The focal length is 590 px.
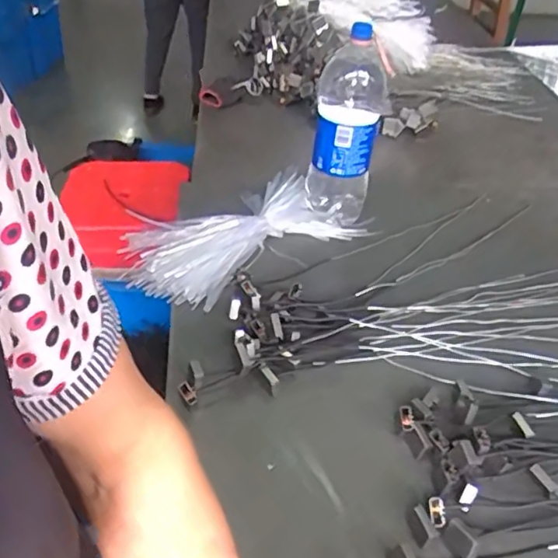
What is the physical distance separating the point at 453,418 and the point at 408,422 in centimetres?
8.3

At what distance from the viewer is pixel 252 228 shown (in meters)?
0.971

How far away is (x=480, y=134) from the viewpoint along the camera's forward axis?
1.541 m

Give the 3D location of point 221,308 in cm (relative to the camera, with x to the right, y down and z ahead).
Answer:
(-8.2, 4.3, 84.9)

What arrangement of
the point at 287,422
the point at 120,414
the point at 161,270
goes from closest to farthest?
the point at 120,414 < the point at 287,422 < the point at 161,270

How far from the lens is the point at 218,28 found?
2.150 metres

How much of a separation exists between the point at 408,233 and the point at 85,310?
80.1 centimetres

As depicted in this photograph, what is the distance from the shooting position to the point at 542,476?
0.643 meters

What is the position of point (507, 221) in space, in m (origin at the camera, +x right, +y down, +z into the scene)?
(0.461, -0.116, 1.197)

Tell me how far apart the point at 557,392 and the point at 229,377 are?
0.415 meters

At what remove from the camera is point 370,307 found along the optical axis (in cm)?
85.3

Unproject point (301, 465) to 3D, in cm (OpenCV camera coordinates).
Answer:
(2.5, 21.0, 66.5)

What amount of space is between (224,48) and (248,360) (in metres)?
1.432

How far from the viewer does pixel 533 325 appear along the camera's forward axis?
85.2 cm

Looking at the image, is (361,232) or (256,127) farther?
(256,127)

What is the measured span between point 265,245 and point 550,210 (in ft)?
1.934

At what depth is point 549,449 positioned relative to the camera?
2.184 feet

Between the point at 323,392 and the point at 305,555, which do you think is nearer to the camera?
the point at 305,555

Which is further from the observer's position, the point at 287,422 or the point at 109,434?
the point at 287,422

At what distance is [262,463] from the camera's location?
0.658 meters

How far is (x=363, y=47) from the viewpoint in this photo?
91.7 cm

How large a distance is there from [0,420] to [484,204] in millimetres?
1109

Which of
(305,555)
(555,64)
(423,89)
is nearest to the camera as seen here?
(305,555)
